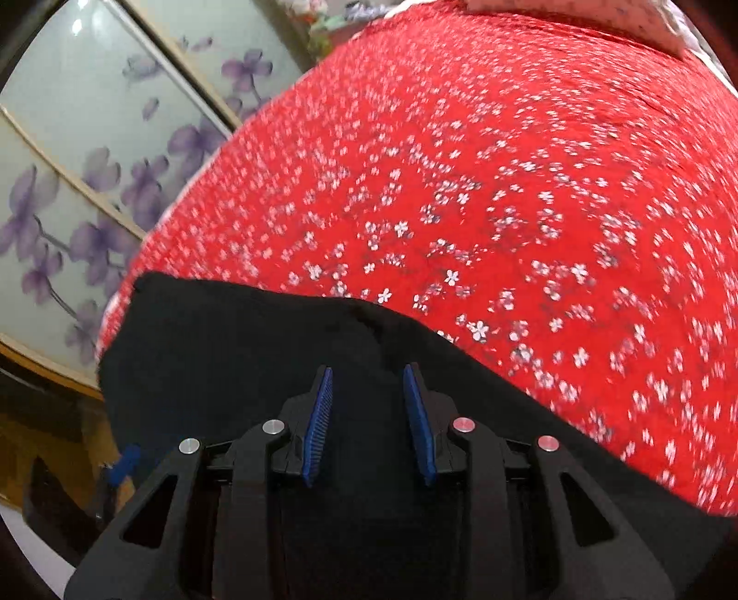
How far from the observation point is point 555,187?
162mm

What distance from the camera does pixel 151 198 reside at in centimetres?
107.4

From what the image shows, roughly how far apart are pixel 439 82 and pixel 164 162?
4.752ft

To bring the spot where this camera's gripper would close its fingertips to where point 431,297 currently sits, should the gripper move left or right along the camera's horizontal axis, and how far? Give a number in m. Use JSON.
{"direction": "right", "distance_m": 0.035}

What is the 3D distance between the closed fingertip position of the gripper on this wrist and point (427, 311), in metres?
0.057

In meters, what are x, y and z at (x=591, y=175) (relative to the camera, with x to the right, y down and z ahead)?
(0.170, -0.099, 0.154)

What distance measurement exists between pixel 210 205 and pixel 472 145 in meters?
0.340

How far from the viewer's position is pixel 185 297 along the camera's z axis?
0.648ft

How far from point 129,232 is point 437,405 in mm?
1604

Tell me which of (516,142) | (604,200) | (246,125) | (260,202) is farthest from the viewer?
(246,125)

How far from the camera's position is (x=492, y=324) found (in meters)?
0.144

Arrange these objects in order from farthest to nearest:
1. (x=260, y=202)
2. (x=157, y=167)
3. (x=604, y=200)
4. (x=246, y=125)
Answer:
(x=157, y=167) > (x=246, y=125) > (x=260, y=202) > (x=604, y=200)

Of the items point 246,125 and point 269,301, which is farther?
point 246,125

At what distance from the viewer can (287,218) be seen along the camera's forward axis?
257 millimetres

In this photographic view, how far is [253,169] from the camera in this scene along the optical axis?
34.1 centimetres

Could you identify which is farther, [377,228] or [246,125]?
[246,125]

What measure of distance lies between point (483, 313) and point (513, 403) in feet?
0.185

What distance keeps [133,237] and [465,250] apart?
156.9cm

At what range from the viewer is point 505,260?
6.18 inches

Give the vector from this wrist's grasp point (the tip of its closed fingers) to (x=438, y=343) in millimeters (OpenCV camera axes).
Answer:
(32, -18, 5)

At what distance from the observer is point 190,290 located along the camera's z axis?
20.2 centimetres

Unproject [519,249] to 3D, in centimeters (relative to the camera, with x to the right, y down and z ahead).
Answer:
(9.1, -3.4, 15.6)

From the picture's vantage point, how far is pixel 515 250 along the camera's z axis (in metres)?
0.156

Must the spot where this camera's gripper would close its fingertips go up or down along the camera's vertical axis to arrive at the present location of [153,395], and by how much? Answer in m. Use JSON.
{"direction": "down", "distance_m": 0.032}

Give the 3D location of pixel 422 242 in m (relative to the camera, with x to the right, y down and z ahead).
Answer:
(0.036, -0.042, 0.186)

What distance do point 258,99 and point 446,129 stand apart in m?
1.714

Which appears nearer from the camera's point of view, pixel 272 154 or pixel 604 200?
pixel 604 200
